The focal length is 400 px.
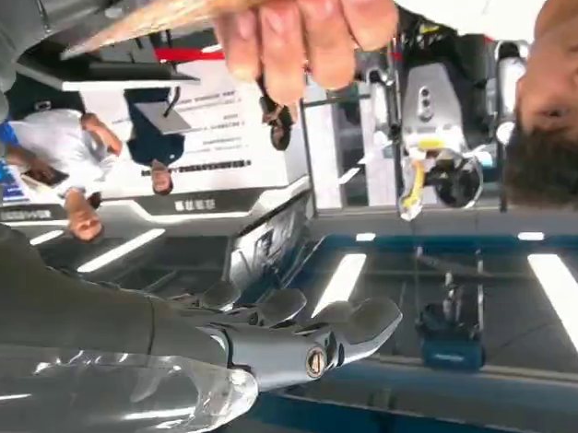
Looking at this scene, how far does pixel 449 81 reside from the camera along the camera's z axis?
1658 mm

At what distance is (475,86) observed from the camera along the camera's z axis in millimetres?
1682

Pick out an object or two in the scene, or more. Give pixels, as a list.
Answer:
- card (173, 12)

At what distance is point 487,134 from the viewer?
171.3cm

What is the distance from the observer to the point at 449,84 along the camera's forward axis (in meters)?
1.660

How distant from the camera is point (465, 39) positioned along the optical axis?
5.355ft

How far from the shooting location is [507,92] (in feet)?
5.156

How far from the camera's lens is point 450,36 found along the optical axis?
65.65 inches
